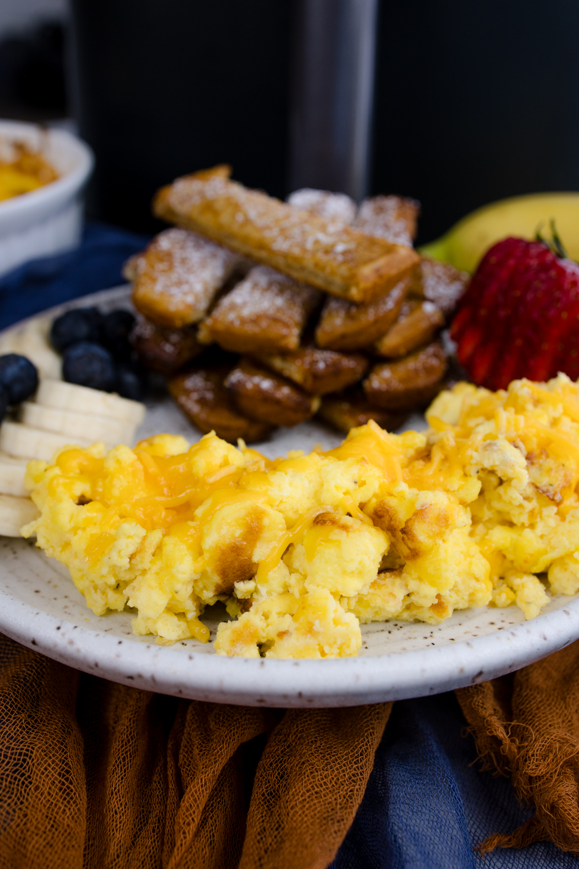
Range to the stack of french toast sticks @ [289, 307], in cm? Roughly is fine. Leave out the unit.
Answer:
28
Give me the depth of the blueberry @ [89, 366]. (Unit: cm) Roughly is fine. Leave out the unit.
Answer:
28
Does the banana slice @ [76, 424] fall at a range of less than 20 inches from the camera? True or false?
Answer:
true
